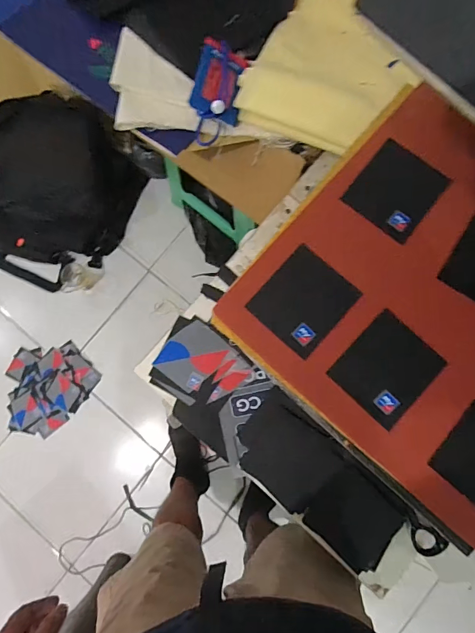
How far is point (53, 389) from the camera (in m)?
1.22
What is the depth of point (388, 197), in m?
0.45
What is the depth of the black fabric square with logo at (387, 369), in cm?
43.2
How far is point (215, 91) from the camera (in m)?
0.58
